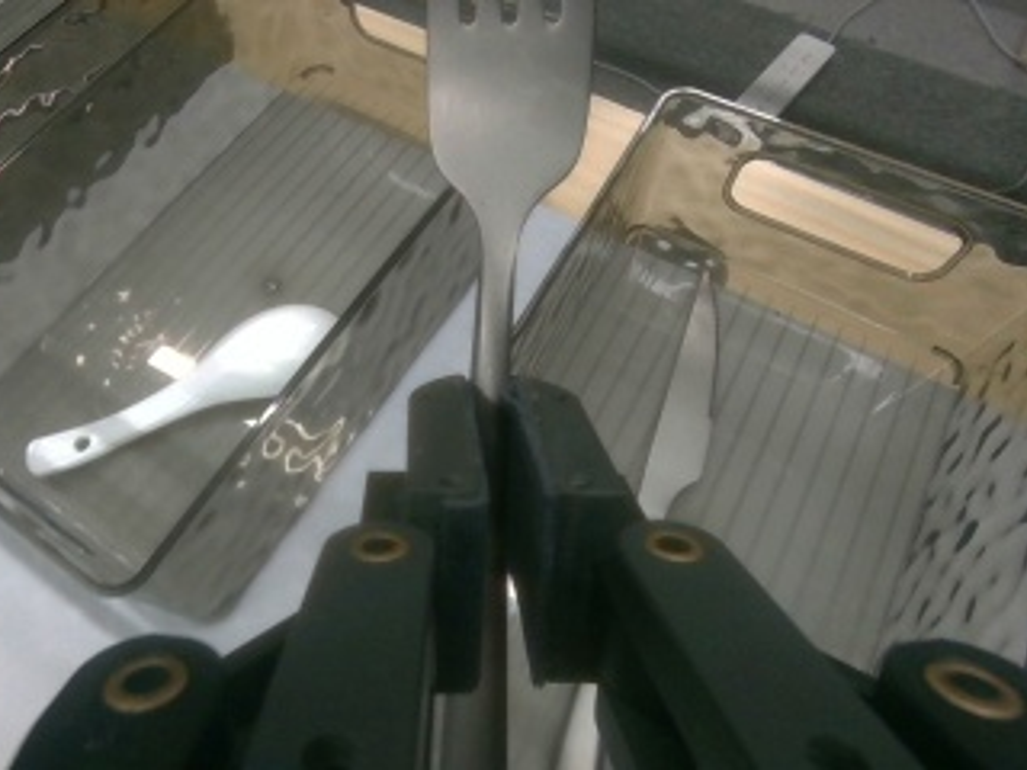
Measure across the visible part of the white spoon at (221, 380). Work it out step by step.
True span ≈ 12.5 cm
Opposite edges: (57, 473), (333, 317)
Apparent span = √((333 - 57)² + (473 - 317)²) = 317 px
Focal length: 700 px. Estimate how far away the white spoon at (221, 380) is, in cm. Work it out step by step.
Distance from the camera = focal length · true span / apparent span = 700 · 12.5 / 317 = 27.6 cm
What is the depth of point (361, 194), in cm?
33.3
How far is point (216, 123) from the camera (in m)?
0.34
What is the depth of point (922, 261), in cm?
25.7
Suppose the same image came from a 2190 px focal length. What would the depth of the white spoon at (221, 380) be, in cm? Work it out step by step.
Distance from the camera = focal length · true span / apparent span = 2190 · 12.5 / 317 = 86.4 cm
